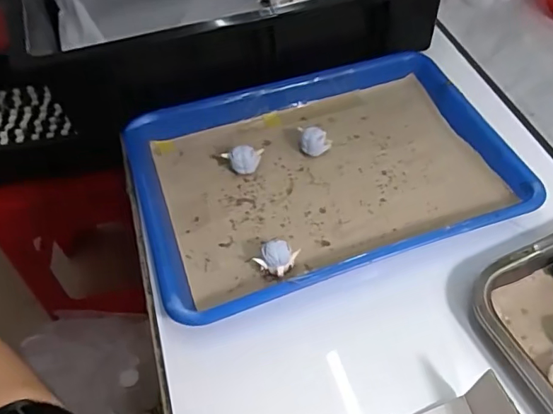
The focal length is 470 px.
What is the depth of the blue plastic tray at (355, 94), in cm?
45.3
